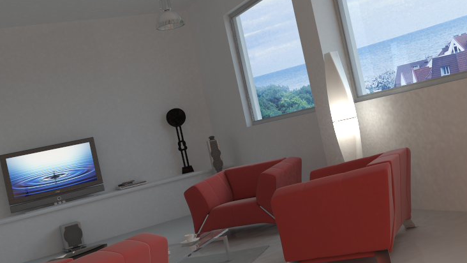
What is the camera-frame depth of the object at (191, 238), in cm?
505.3
